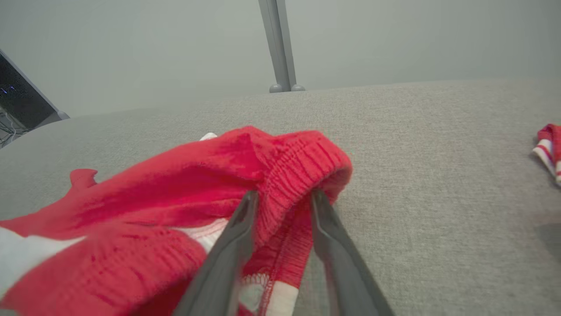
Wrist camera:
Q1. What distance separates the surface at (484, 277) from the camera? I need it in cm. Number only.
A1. 10.5

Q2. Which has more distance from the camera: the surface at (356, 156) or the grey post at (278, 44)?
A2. grey post at (278, 44)

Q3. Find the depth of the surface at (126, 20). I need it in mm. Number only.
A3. 574

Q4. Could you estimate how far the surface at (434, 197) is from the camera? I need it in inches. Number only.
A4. 5.6

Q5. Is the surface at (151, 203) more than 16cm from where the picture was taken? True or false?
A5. false

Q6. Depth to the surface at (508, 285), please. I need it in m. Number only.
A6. 0.101

